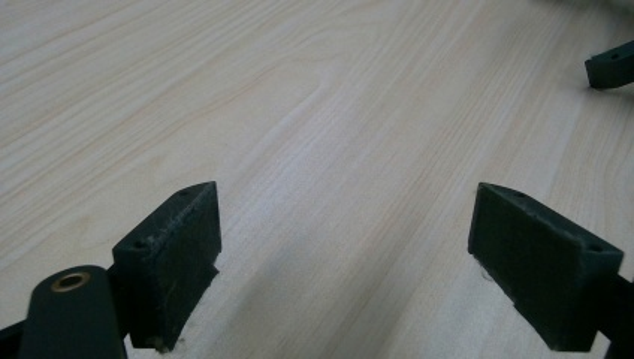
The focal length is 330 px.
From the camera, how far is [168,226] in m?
0.070

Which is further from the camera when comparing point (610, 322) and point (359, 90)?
point (359, 90)

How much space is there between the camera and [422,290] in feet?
0.416

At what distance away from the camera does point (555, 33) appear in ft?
0.717

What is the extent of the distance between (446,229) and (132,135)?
0.500ft

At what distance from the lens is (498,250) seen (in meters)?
0.084

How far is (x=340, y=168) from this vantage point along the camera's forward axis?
0.153 meters

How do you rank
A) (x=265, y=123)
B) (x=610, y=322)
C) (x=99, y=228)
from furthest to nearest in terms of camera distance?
(x=265, y=123) → (x=99, y=228) → (x=610, y=322)

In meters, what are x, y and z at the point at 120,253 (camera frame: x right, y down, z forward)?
(-0.038, 0.014, 0.062)

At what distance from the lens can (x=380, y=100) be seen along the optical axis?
17.7 centimetres

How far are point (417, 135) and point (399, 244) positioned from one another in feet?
0.200

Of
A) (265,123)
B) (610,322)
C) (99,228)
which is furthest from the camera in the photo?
(265,123)

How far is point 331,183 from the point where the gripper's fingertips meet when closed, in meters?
0.036

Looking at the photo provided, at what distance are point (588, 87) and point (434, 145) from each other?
4.48 inches

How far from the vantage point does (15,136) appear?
152 millimetres

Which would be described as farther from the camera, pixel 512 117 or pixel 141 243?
pixel 512 117

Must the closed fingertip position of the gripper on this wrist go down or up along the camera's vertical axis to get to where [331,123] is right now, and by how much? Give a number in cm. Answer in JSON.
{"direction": "up", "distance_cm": 3.6}

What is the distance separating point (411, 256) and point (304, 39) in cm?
14.2

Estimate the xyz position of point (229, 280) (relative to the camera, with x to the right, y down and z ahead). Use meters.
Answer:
(-0.034, 0.039, 0.125)

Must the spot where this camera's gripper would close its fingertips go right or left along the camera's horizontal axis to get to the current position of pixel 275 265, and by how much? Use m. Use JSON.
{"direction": "left", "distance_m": 0.026}

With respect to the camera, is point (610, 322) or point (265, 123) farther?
point (265, 123)

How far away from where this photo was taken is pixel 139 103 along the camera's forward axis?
16.6 centimetres

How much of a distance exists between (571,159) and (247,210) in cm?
16.4

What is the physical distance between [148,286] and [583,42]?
284 mm

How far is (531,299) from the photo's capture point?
0.242 ft

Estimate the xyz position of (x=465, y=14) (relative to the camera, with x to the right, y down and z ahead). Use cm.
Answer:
(10.3, -11.5, 22.4)

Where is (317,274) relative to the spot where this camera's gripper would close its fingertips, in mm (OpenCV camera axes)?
(-9, 30, 14)
